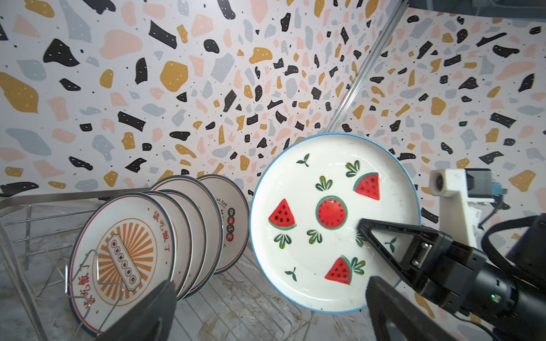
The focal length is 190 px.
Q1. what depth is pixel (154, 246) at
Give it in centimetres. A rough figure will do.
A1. 28 cm

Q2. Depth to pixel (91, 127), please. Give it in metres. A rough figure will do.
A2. 0.41 m

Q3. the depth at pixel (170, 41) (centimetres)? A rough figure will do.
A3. 43 cm

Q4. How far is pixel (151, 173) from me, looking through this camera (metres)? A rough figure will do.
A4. 0.52 m

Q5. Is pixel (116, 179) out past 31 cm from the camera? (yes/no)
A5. Yes

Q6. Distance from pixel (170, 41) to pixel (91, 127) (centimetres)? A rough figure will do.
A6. 24 cm

